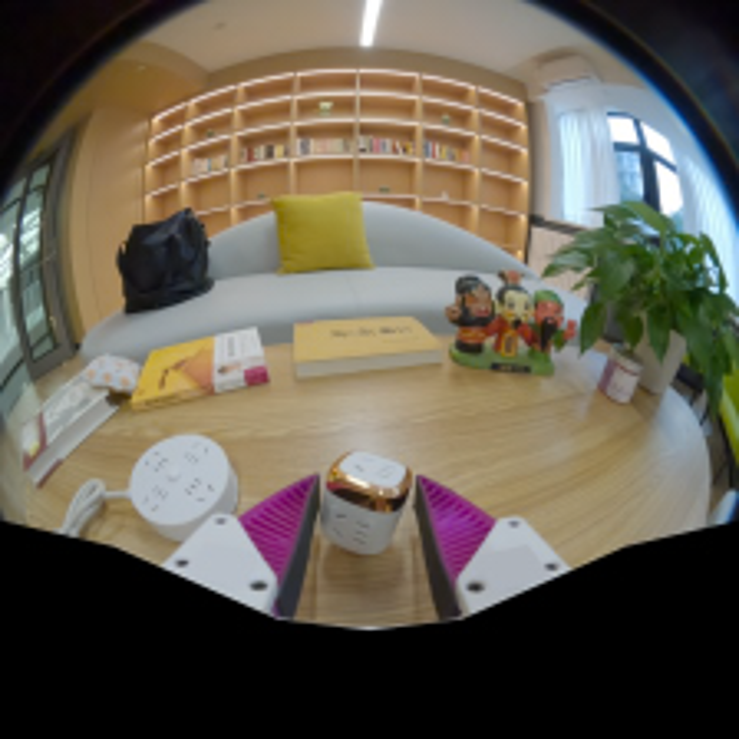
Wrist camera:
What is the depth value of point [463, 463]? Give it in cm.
24.5 cm

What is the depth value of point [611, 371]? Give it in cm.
31.4 cm

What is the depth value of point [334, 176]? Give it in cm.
217.2 cm

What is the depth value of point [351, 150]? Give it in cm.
201.5 cm

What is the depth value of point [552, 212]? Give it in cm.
210.8 cm

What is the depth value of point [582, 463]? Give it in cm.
22.8 cm

